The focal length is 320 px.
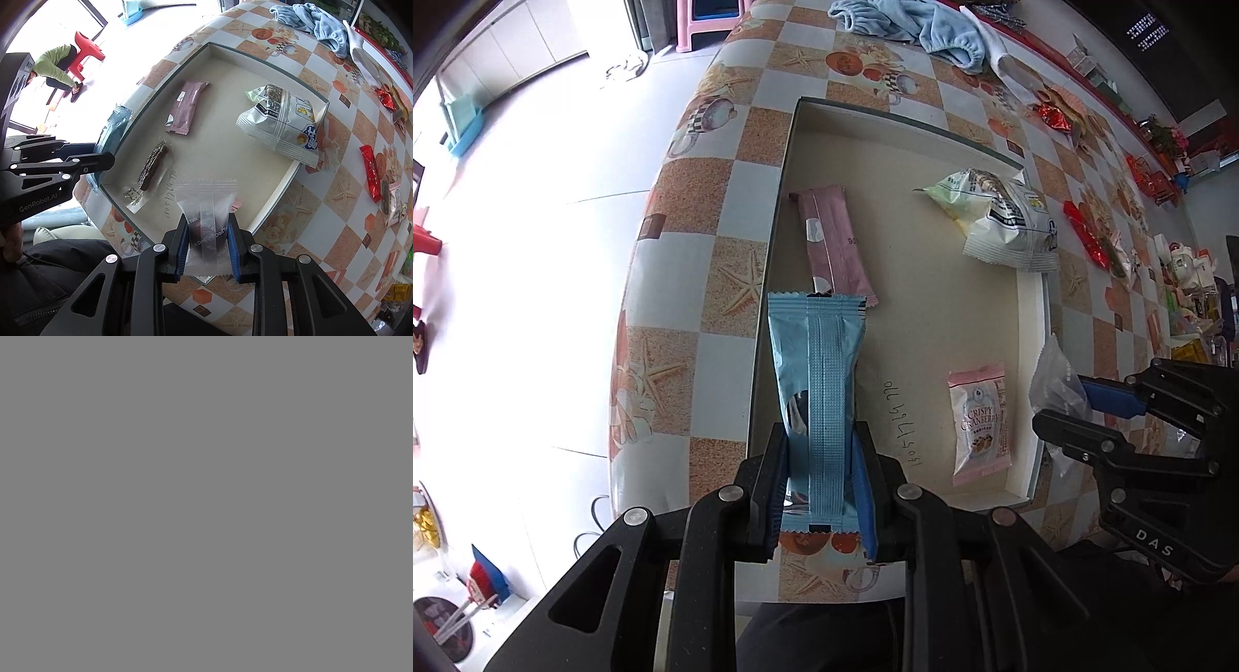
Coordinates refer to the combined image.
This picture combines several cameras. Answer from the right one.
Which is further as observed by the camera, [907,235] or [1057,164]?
[1057,164]

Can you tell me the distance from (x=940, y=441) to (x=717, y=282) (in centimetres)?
18.0

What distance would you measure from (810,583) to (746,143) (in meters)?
0.33

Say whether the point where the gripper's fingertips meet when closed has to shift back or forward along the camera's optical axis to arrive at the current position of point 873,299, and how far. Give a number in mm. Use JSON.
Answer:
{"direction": "forward", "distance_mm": 68}

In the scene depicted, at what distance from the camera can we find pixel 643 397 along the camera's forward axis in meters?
0.17

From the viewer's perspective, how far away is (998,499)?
193 millimetres

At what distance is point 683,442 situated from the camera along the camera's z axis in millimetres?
177

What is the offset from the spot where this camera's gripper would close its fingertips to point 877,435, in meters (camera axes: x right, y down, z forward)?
(0.037, 0.018, 0.065)

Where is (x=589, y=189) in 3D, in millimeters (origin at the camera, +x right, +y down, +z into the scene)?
(-668, -471, 652)

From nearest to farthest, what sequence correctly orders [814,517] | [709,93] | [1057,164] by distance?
[814,517] → [709,93] → [1057,164]

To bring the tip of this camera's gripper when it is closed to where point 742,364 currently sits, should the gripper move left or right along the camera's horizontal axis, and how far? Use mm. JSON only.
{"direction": "left", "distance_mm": 45}

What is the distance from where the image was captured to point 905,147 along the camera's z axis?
0.22 m

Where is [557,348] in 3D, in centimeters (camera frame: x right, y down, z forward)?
(-68.1, -1.1, 62.5)

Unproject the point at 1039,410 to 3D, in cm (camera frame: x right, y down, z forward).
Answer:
(12.1, 3.2, 14.4)

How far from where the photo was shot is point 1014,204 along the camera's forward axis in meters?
0.16

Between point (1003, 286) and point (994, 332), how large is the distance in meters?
0.04

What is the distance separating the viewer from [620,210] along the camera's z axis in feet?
2.21

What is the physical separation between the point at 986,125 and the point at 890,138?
160 mm

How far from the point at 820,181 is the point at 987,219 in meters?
0.12

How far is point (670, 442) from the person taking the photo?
175 mm

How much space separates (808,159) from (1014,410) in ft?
0.81

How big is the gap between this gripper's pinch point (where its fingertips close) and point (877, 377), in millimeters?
80

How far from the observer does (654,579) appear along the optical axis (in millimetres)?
53

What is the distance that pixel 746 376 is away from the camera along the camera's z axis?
18.6 centimetres

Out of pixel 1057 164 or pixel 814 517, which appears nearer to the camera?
pixel 814 517

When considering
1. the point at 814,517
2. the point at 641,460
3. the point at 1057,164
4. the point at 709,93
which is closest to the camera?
the point at 814,517

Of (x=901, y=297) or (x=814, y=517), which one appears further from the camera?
(x=901, y=297)
